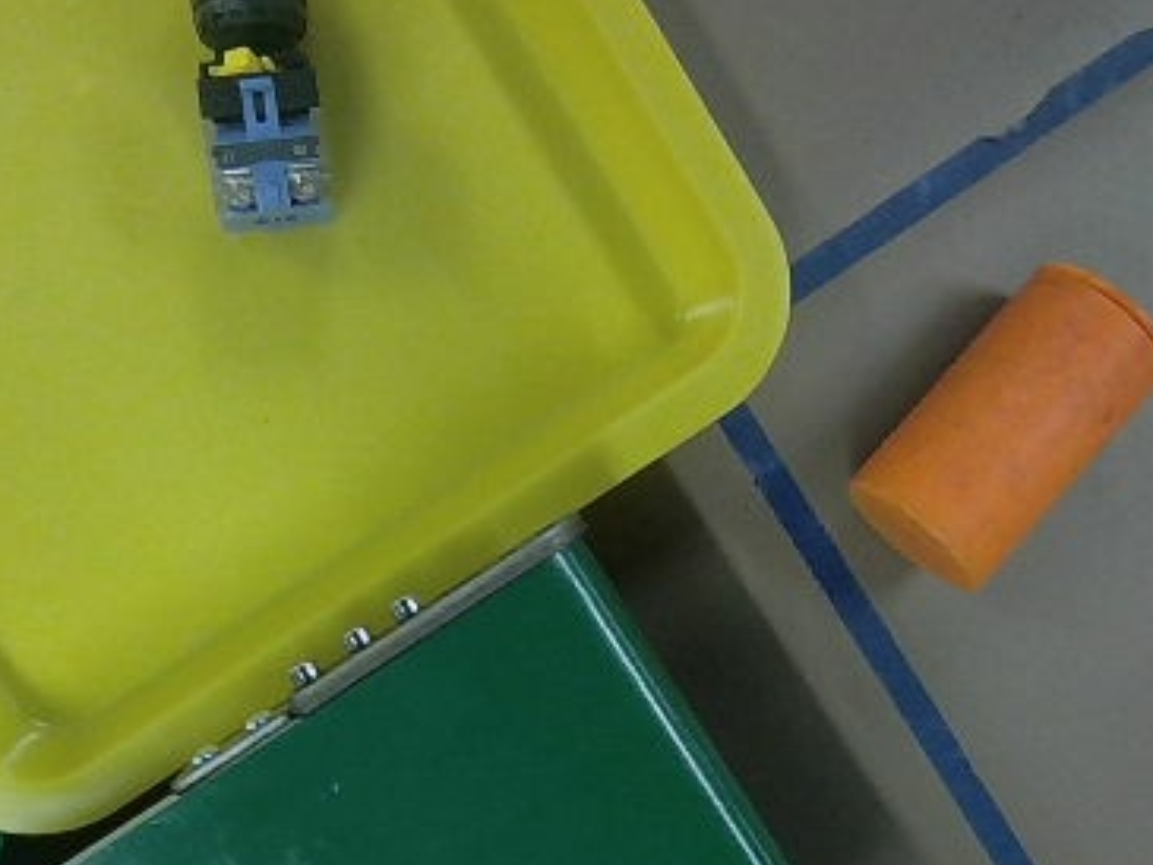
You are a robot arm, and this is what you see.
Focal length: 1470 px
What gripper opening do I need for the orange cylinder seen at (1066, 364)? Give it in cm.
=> 4.3
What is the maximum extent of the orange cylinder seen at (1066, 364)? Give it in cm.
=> 8.8
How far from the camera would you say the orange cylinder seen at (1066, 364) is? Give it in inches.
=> 15.1
